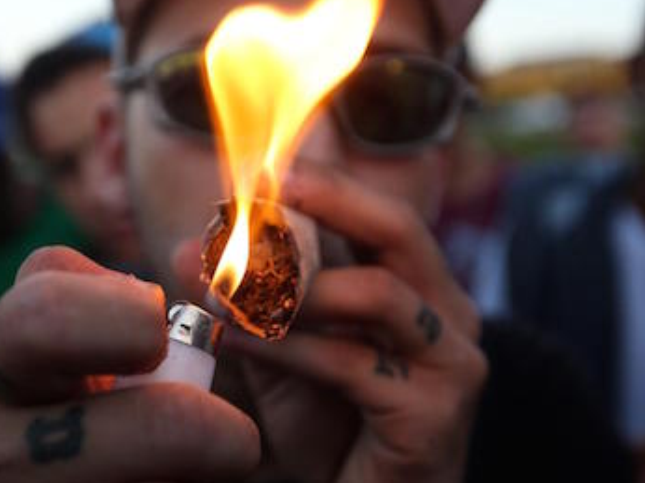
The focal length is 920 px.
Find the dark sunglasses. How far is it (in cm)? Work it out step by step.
Pixel: (358, 101)
Opposite edges: (116, 86), (470, 101)
Size in pixels = √((470 − 116)² + (101 − 86)²) = 354 px
Real size ≈ 14.4 cm
Depth = focal length × real size / size in pixels = 920 × 14.4 / 354 = 37.4 cm
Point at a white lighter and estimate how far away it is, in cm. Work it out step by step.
Pixel: (183, 349)
Opposite edges: (125, 386), (213, 317)
Size in pixels = √((213 − 125)² + (386 − 317)²) = 112 px
Real size ≈ 2.7 cm
Depth = focal length × real size / size in pixels = 920 × 2.7 / 112 = 22.2 cm
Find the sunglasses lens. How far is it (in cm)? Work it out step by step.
Pixel: (397, 101)
Opposite edges: (343, 107), (457, 96)
Size in pixels = √((457 − 343)² + (107 − 96)²) = 115 px
Real size ≈ 4.7 cm
Depth = focal length × real size / size in pixels = 920 × 4.7 / 115 = 37.6 cm
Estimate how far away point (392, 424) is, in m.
0.305
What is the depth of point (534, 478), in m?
0.401
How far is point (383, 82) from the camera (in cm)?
37.4
